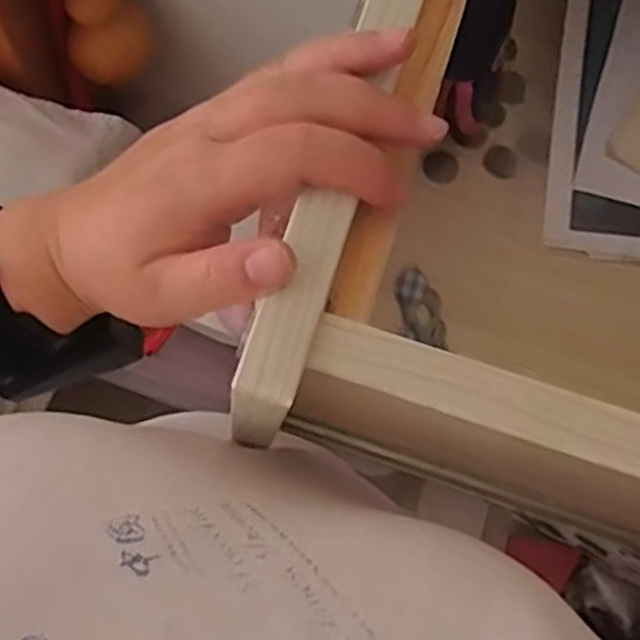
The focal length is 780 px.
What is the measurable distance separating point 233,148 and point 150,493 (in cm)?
11.7

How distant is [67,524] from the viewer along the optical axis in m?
0.229

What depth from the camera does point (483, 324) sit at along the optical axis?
402 millimetres

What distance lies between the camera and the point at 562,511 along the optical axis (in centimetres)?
36.4

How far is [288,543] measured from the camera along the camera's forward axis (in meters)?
0.244

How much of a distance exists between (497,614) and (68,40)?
789mm

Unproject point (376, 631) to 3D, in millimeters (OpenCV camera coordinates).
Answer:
(14, 85, 219)

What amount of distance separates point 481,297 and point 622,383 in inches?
3.06

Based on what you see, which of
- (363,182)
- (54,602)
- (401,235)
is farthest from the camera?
(401,235)

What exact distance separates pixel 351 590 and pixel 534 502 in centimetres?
15.8

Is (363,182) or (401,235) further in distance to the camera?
(401,235)

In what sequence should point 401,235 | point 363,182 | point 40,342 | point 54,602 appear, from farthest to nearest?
point 401,235 > point 40,342 > point 363,182 > point 54,602

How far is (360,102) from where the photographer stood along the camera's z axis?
0.253 meters

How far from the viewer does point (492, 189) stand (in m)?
0.424

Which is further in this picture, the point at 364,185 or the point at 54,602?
the point at 364,185

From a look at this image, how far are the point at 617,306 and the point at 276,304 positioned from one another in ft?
0.762

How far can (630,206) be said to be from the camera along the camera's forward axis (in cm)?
42.5

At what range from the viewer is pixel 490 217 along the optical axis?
0.421m

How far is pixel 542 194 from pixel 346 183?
205mm

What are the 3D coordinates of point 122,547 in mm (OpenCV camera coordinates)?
(-59, 68, 228)

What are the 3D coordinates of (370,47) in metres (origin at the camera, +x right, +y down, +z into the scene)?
(0.015, -0.088, 0.255)

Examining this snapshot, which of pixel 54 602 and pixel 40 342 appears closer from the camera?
pixel 54 602

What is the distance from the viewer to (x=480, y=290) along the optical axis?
0.408 meters
